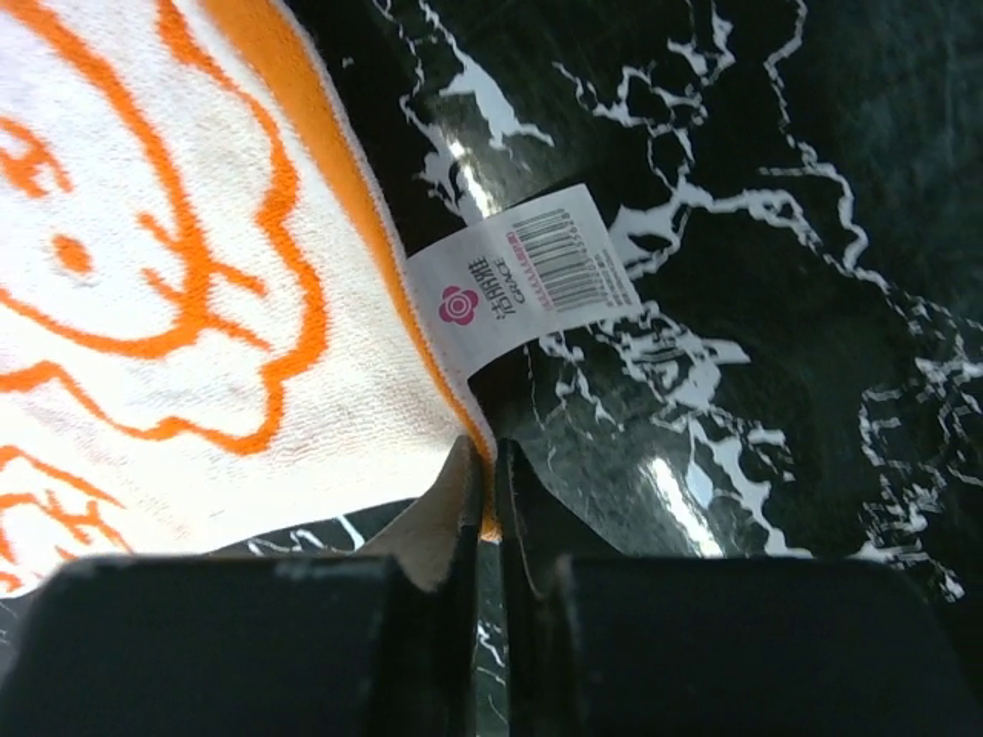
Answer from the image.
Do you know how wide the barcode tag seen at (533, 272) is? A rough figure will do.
1 inch
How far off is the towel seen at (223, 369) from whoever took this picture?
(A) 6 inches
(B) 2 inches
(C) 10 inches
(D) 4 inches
(A)
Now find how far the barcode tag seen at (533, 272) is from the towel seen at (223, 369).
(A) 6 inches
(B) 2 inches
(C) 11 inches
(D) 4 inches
(D)
